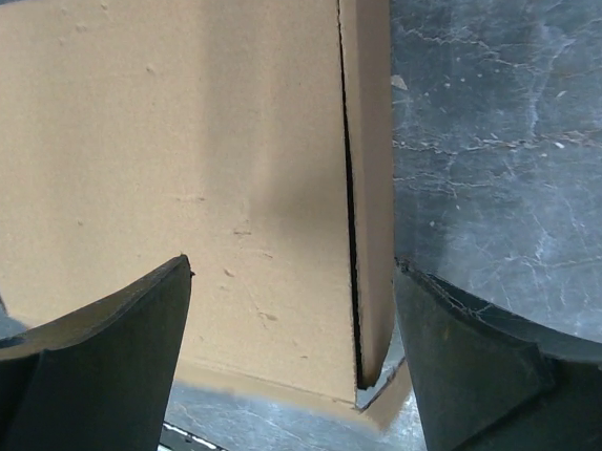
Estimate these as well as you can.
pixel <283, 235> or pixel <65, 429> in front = pixel <65, 429>
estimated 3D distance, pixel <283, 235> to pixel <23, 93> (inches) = 6.0
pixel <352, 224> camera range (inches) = 6.0
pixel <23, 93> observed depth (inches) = 7.8
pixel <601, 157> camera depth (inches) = 6.9
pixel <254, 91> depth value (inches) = 5.9
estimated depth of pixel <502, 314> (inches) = 3.7
